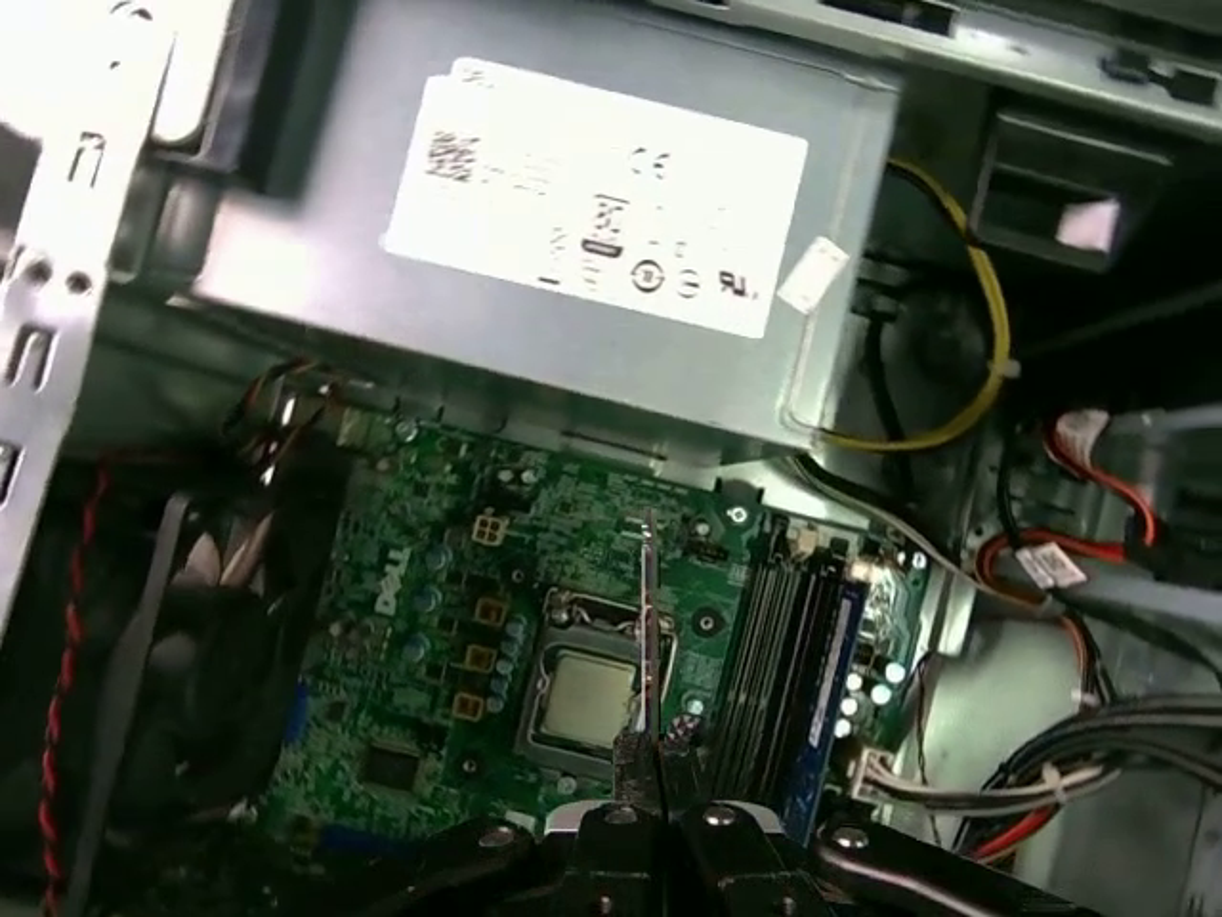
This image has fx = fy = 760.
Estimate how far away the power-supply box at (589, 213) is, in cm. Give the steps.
Physical span ≈ 11.3 cm
Endpoints: (310, 144), (850, 278)
Apparent span = √((850 − 310)² + (278 − 144)²) = 556 px
Depth = focal length × physical span ÷ apparent span = 760 × 11.3 ÷ 556 = 15.4 cm
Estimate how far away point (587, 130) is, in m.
0.153
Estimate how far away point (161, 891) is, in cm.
23.2
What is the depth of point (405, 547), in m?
0.292
